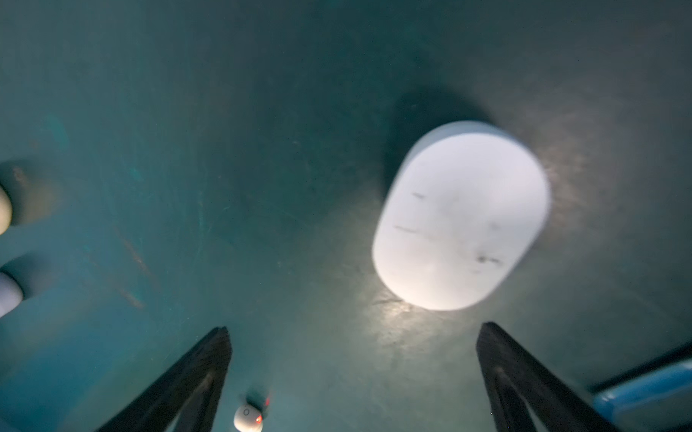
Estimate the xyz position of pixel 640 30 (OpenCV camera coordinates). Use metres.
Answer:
(0.074, -0.043, 0.060)

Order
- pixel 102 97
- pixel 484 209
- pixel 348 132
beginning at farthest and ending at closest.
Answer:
pixel 102 97
pixel 348 132
pixel 484 209

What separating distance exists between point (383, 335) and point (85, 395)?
44.1 cm

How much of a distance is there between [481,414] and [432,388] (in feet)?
0.090

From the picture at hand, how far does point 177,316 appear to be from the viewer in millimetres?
192

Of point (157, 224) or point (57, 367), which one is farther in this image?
point (57, 367)

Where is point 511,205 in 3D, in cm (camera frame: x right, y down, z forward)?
(4.5, -0.3, 6.9)

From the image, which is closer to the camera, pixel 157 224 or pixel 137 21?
pixel 137 21

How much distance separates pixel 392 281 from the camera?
9.2 centimetres

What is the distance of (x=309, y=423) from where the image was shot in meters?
0.206

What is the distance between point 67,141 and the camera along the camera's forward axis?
0.141 meters

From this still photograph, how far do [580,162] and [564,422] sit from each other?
6.6 centimetres

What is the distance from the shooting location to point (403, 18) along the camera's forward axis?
2.73 inches

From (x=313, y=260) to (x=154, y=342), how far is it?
0.189m

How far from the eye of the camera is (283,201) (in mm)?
116

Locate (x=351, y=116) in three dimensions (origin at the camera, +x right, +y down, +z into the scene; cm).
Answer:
(0.2, -3.4, 8.9)

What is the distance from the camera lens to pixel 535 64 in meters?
0.068

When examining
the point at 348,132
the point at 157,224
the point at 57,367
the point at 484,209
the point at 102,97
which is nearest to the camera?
the point at 484,209

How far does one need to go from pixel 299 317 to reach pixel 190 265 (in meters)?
0.074

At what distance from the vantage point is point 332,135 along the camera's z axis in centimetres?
9.5

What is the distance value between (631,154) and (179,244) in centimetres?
20.2

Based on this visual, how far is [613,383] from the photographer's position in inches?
4.41

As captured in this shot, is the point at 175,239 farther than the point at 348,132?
Yes
